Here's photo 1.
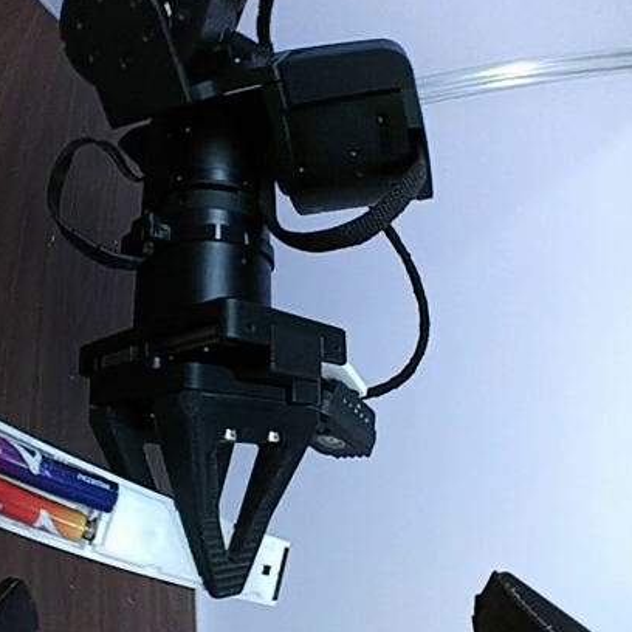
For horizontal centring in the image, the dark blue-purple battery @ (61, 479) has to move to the right.
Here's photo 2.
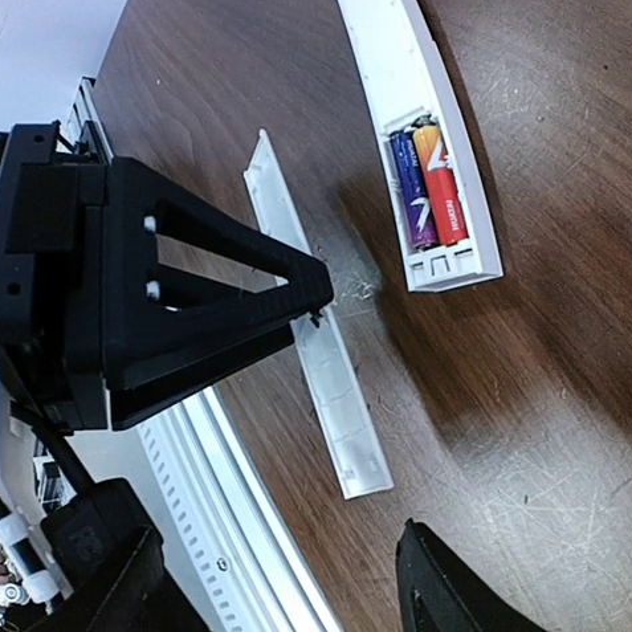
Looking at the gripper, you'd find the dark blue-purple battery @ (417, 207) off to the right in this shot.
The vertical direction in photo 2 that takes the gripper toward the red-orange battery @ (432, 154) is up.
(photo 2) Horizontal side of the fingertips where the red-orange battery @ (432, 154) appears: right
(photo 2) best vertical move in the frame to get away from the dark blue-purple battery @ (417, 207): down
